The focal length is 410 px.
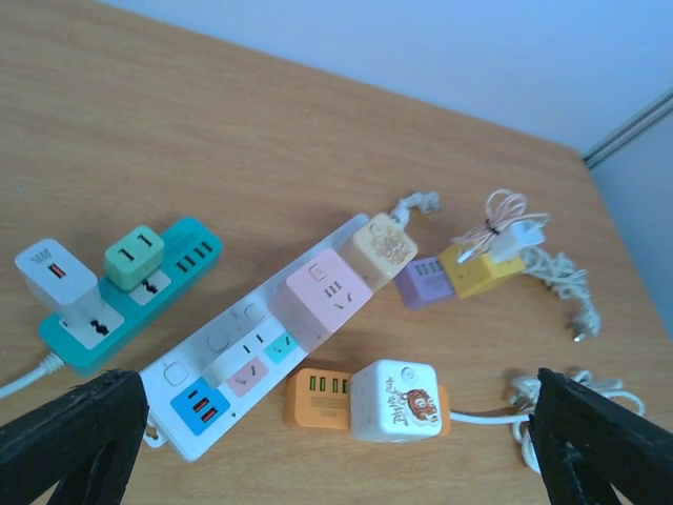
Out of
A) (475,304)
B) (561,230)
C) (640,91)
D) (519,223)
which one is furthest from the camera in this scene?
(640,91)

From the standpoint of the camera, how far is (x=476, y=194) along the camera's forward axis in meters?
0.640

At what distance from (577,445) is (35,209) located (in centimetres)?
43.7

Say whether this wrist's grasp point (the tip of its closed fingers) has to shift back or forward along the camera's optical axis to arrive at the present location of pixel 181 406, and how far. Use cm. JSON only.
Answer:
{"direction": "forward", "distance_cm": 21.6}

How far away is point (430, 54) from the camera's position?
635mm

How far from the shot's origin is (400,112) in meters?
0.667

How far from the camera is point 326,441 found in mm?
370

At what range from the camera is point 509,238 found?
41.3cm

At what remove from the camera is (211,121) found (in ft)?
1.646

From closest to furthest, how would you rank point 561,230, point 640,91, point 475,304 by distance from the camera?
point 475,304 < point 561,230 < point 640,91

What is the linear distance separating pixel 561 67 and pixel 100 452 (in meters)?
0.807

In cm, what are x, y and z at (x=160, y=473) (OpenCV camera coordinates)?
(-13.2, 17.1, 31.1)

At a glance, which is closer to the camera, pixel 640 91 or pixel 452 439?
pixel 452 439

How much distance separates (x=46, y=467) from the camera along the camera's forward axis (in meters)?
0.065

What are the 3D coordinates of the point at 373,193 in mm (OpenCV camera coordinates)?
(54, -75, 551)

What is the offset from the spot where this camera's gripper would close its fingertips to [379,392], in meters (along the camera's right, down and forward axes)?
(0.035, 0.077, 0.221)

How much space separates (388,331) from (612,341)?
1.238 feet

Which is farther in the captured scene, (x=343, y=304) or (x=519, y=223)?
(x=519, y=223)

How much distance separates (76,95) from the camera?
445 millimetres

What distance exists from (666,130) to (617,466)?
3.047ft

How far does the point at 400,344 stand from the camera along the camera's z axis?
45.1cm

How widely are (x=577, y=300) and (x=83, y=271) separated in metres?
0.632

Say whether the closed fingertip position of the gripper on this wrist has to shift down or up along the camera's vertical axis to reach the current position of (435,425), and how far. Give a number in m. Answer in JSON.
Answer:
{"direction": "down", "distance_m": 0.103}

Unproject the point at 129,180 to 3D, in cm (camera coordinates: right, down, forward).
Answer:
(-20.9, -7.1, 42.1)

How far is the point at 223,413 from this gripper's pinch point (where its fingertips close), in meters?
0.260

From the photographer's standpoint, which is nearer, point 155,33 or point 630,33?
point 155,33

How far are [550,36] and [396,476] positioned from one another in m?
0.649
